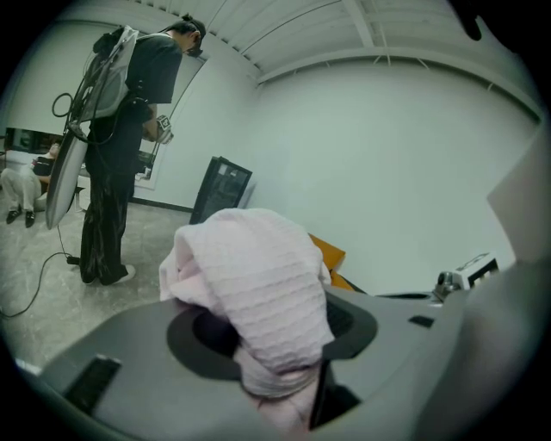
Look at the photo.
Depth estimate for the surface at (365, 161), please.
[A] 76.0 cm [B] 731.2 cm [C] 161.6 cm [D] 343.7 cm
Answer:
[A] 76.0 cm
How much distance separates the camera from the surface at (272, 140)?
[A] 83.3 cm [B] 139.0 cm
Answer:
[B] 139.0 cm
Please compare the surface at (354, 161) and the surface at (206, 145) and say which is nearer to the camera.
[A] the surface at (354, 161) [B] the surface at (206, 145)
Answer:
[A] the surface at (354, 161)
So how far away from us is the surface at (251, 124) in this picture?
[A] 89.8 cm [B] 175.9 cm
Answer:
[B] 175.9 cm
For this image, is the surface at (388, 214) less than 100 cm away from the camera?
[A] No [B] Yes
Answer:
[B] Yes
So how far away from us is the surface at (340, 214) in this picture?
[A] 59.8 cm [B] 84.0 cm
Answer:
[B] 84.0 cm
